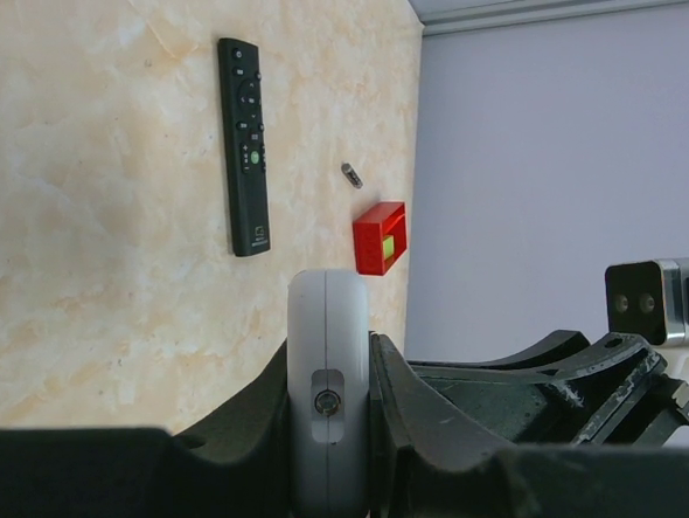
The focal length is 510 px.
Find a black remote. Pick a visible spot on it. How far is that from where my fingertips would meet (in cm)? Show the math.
Where the fingertips would meet: pixel (339, 346), depth ~ 14.9 cm
Black remote: pixel (237, 53), depth ~ 34.7 cm
Forward = object depth - fingertip depth = 34.7 - 14.9 = 19.8 cm
Right of the fingertips ~ -7.1 cm
Down from the fingertips ~ -17.6 cm
Distance = sqrt(forward**2 + right**2 + down**2) = sqrt(19.8**2 + (-7.1)**2 + (-17.6)**2) = 27.4 cm
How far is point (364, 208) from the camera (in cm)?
61.4
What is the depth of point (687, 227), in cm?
69.0
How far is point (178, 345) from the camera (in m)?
0.33
